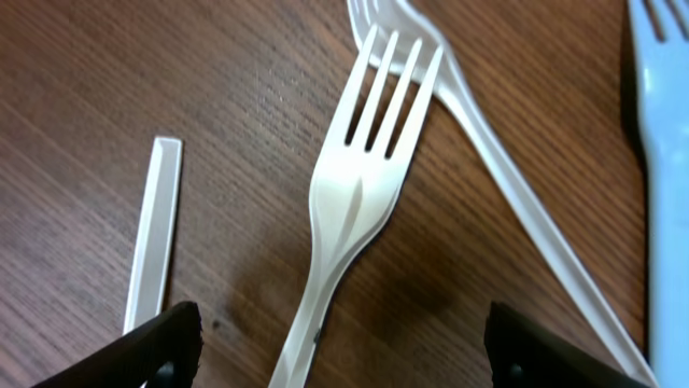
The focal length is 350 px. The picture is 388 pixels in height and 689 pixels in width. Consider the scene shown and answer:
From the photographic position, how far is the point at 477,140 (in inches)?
4.27

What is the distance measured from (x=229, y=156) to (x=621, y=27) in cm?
13.0

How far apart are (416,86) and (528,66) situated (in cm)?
3.6

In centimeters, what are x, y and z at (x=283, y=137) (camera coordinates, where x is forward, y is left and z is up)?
(11.1, 2.0, 1.8)

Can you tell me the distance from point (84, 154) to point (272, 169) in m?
0.062

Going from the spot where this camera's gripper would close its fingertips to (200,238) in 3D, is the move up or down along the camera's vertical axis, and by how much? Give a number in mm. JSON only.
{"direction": "up", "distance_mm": 20}

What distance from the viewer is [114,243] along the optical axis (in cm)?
11.3

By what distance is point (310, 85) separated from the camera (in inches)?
4.38

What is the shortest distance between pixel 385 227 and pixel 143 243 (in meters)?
0.078

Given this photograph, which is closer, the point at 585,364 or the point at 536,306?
the point at 585,364

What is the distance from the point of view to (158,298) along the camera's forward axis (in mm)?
112

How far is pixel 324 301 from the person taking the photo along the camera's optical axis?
11.1cm

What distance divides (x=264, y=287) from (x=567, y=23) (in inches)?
5.02

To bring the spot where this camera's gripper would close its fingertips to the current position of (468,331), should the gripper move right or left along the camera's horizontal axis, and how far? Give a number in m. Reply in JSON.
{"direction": "right", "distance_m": 0.040}

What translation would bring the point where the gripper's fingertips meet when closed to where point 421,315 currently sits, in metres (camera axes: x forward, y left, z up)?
(0.015, -0.025, -0.004)

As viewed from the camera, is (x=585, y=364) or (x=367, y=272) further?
(x=367, y=272)

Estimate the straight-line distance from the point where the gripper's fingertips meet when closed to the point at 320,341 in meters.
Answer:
0.022

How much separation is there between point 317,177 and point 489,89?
0.061 meters

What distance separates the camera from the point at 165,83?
0.112m

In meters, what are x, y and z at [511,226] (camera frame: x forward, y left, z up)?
(0.110, -0.052, -0.010)

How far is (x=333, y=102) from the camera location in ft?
0.365

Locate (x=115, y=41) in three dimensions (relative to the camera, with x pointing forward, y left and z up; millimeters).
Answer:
(113, 75, 50)

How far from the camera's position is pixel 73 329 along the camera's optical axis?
11.4cm

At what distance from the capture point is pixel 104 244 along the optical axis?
113 millimetres
